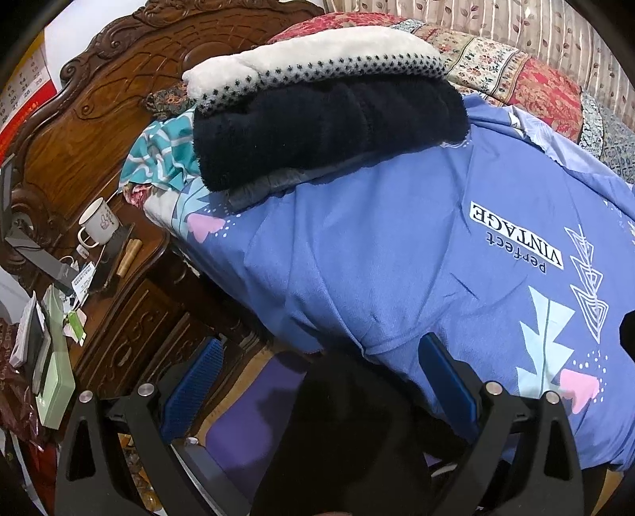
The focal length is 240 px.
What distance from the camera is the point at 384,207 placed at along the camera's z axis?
11.62 inches

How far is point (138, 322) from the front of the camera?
370mm

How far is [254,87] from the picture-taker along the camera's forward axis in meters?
0.247

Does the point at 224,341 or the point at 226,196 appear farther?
the point at 224,341

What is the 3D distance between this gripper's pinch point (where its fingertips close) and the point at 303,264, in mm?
144

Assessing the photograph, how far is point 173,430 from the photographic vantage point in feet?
0.194

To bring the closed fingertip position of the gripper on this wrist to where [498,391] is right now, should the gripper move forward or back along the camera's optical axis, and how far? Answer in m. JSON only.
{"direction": "back", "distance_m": 0.072}

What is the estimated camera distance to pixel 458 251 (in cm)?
23.5

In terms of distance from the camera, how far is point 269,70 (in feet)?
0.763

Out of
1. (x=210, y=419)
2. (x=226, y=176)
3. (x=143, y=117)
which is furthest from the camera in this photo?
(x=210, y=419)

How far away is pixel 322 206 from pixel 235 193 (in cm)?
12.6

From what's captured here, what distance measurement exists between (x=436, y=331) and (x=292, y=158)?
27.4 centimetres

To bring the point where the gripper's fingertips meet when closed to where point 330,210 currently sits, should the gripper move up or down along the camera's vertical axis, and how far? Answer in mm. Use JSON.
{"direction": "up", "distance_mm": 112}

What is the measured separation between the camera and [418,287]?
0.724 ft

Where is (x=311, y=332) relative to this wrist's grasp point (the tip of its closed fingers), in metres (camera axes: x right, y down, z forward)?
(-0.009, 0.045, 0.172)

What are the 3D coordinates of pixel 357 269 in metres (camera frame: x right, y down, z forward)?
(0.040, -0.001, 0.250)

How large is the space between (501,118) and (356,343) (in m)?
0.609

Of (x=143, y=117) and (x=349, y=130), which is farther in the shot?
(x=143, y=117)

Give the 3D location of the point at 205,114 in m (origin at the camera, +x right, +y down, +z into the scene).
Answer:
(-0.153, -0.210, 0.254)

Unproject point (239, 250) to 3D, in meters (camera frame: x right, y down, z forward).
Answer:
(-0.106, -0.026, 0.312)

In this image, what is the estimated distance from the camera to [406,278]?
229 mm

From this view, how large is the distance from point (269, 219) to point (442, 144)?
13.46 inches

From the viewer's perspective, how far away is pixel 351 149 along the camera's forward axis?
0.322 m

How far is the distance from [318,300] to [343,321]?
0.034 meters

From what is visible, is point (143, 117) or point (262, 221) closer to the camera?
point (262, 221)

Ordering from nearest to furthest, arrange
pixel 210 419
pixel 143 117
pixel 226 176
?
pixel 226 176 → pixel 143 117 → pixel 210 419

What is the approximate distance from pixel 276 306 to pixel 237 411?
1.963ft
